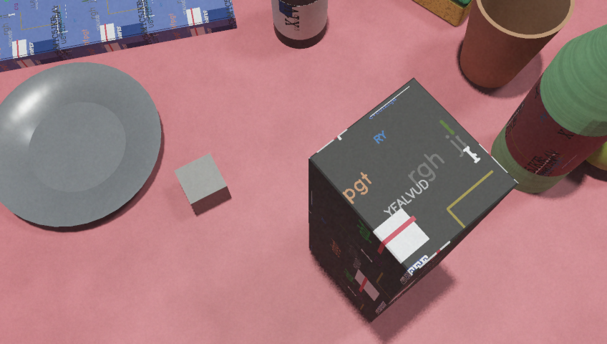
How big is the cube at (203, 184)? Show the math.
True span: about 3.8 cm
Opposite edges: (192, 162), (214, 205)
Apparent span = sqrt((214 - 192)^2 + (205 - 162)^2) = 48 px
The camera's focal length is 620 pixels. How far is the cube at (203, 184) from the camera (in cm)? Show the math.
Depth = focal length * true span / apparent span = 620 * 3.8 / 48 = 49.1 cm
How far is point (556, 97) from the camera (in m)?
0.376
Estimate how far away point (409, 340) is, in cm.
45.7
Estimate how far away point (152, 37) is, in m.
0.534
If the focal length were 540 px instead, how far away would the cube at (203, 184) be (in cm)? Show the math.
Depth = focal length * true span / apparent span = 540 * 3.8 / 48 = 42.8 cm
